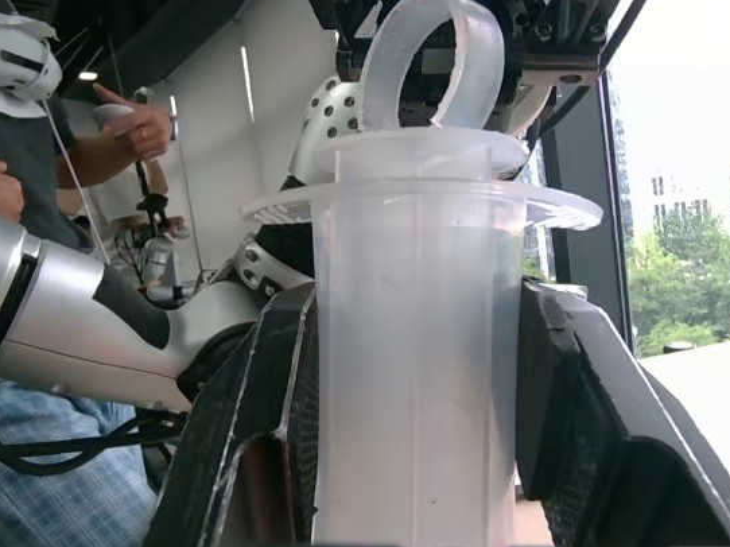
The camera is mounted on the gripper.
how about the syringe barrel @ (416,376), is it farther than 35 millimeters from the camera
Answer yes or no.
yes
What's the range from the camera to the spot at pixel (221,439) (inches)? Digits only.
2.4
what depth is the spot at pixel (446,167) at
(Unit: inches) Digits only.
3.2
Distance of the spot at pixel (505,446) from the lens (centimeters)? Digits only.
8.7
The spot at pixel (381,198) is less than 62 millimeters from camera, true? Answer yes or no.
no
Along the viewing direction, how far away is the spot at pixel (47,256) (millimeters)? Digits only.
237
